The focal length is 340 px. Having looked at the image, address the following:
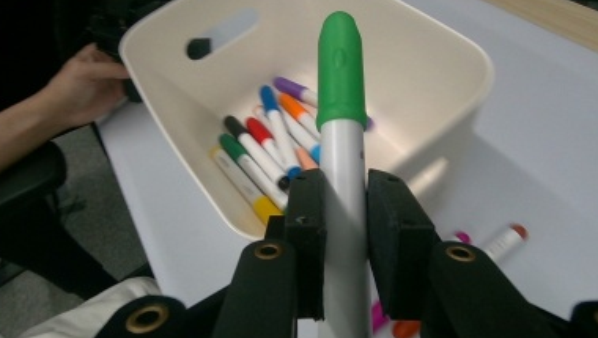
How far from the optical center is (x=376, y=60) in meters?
0.312

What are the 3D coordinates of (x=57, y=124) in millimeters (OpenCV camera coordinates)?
(-292, -53, 420)

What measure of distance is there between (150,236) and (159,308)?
0.333 m

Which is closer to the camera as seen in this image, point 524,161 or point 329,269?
point 329,269

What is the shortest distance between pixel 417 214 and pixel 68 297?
54.03 inches

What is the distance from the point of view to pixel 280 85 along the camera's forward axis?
1.327ft

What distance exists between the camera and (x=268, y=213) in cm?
32.0

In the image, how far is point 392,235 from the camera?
7.3 cm

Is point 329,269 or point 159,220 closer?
point 329,269

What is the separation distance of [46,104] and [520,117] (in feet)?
1.696

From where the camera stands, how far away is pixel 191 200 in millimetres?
374

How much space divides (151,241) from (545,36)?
49.3 cm

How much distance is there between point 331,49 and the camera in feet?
0.440

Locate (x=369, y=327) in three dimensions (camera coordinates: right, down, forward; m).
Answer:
(0.018, 0.041, 0.086)

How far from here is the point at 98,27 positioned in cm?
38.4

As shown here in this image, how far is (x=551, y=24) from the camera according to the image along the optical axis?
0.394 m

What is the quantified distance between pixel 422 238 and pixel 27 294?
4.933ft

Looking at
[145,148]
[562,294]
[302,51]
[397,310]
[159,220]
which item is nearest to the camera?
[397,310]

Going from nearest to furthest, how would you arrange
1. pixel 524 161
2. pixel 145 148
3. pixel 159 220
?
pixel 524 161, pixel 159 220, pixel 145 148

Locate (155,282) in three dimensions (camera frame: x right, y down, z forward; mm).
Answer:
(-186, 147, 445)

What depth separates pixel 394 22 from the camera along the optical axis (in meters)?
0.261

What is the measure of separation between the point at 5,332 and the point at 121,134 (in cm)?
111.7

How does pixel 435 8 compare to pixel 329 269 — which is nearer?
pixel 329 269
